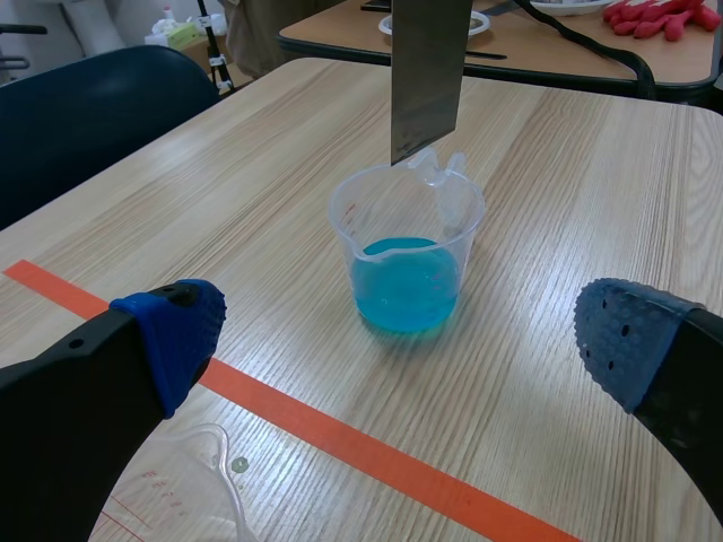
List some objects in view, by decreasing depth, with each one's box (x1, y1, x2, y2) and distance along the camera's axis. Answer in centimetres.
cardboard box: [178, 36, 234, 73], 187.1 cm
black tripod: [198, 0, 235, 93], 177.4 cm
white plate: [378, 11, 490, 37], 73.2 cm
red rubber glove: [613, 20, 641, 35], 66.7 cm
red rubber glove: [634, 15, 672, 38], 65.4 cm
red rubber glove: [664, 9, 695, 42], 64.9 cm
dark blue chair: [0, 46, 219, 229], 53.7 cm
black strap: [515, 0, 655, 100], 53.6 cm
clear plastic measuring cup: [329, 148, 485, 332], 34.1 cm
clear plastic measuring cup: [90, 425, 255, 542], 24.5 cm
orange tape strip: [5, 261, 577, 542], 22.1 cm
metal blade: [391, 0, 472, 165], 18.0 cm

